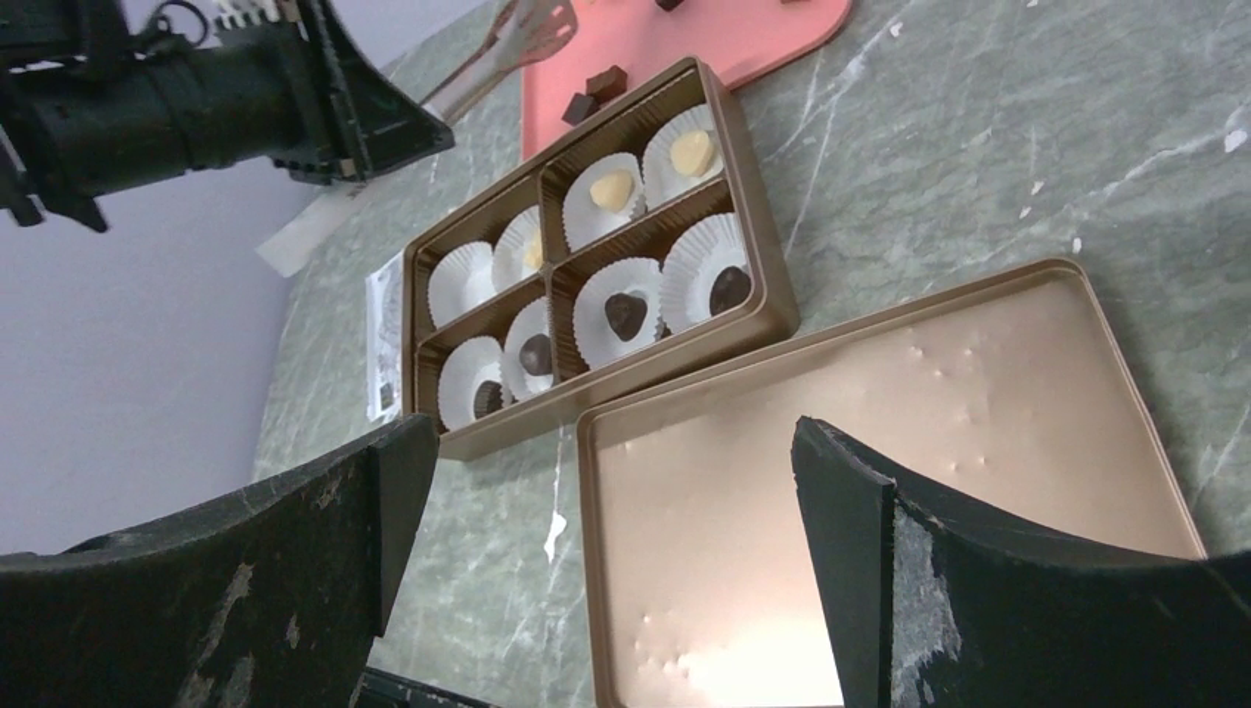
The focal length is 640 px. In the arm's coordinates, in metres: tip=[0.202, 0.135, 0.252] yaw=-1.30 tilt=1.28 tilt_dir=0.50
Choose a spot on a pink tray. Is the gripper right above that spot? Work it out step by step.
Pink tray: at (748, 36)
Where the gripper would land: (907, 510)
Offset right in the picture ≈ -0.066 m
Offset up in the picture ≈ 0.349 m
Picture right, in the arm's axes = (cos(yaw), sin(yaw)) = (cos(-1.30), sin(-1.30)) = (0.267, -0.964)
Picture up, in the arm's axes = (-sin(yaw), cos(yaw)) = (0.964, 0.267)
Move = offset right × picture right + offset up × picture up = -0.066 × (0.267, -0.964) + 0.349 × (0.964, 0.267) = (0.319, 0.157) m
Goal = tip + move = (0.202, 0.135) + (0.319, 0.157) = (0.521, 0.292) m
Distance to move = √(0.319² + 0.157²) = 0.356 m
Lined up (within 0.02 m)? 0.356 ≥ 0.02, so no
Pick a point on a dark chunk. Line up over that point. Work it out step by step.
Dark chunk: at (623, 306)
Where the gripper would land: (907, 510)
Offset right in the picture ≈ -0.175 m
Offset up in the picture ≈ 0.153 m
Picture right, in the arm's axes = (cos(yaw), sin(yaw)) = (cos(-1.30), sin(-1.30)) = (0.267, -0.964)
Picture up, in the arm's axes = (-sin(yaw), cos(yaw)) = (0.964, 0.267)
Move = offset right × picture right + offset up × picture up = -0.175 × (0.267, -0.964) + 0.153 × (0.964, 0.267) = (0.101, 0.210) m
Goal = tip + move = (0.202, 0.135) + (0.101, 0.210) = (0.303, 0.345) m
Distance to move = √(0.101² + 0.210²) = 0.233 m
Already lined up (within 0.02 m)? 0.233 ≥ 0.02, so no
